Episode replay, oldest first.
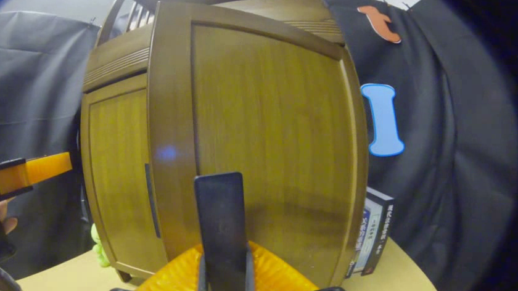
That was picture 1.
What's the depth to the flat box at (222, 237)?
11.3cm
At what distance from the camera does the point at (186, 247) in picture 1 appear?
12.3cm
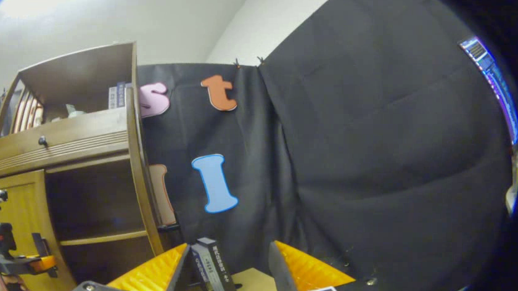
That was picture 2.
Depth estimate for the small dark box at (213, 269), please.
49.2cm
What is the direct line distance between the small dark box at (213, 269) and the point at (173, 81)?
114.4cm
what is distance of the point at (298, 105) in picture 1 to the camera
19.1cm
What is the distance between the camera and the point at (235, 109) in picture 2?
116.2cm
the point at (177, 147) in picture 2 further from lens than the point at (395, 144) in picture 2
yep
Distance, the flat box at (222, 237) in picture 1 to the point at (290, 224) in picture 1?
9.1cm
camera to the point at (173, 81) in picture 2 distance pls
108.5cm
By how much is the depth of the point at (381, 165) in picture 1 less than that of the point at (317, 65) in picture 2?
22.9cm
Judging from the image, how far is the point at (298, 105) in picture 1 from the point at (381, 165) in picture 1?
69.8cm
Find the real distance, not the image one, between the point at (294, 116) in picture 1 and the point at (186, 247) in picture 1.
16.1cm
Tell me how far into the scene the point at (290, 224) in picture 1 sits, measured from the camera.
18.1cm
